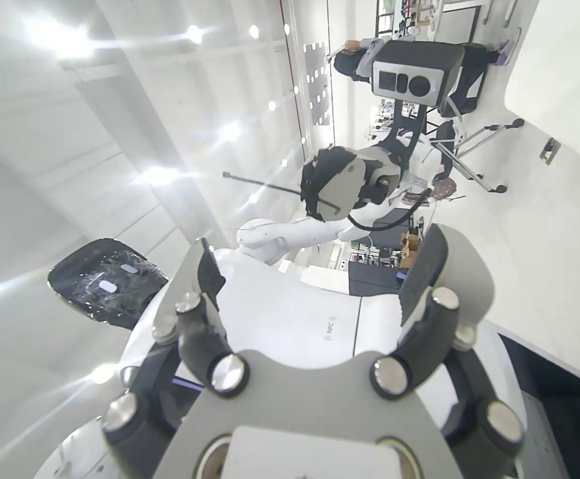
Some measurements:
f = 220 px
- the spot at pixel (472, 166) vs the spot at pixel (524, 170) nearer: the spot at pixel (524, 170)
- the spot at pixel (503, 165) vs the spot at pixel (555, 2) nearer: the spot at pixel (555, 2)
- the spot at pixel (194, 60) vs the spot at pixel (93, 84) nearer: the spot at pixel (93, 84)
